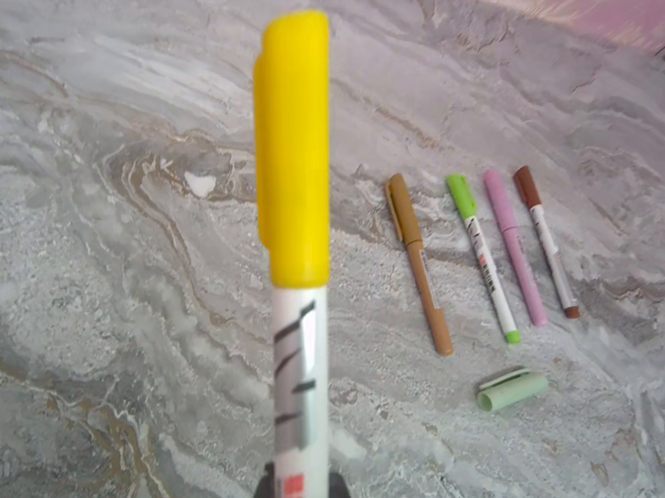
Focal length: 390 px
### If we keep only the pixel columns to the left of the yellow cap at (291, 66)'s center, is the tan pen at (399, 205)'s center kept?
no

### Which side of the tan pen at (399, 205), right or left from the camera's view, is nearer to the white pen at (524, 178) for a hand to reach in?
right

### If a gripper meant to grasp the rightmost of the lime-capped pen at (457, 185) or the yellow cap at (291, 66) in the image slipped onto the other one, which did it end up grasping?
the yellow cap

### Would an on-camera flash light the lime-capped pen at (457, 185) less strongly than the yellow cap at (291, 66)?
yes

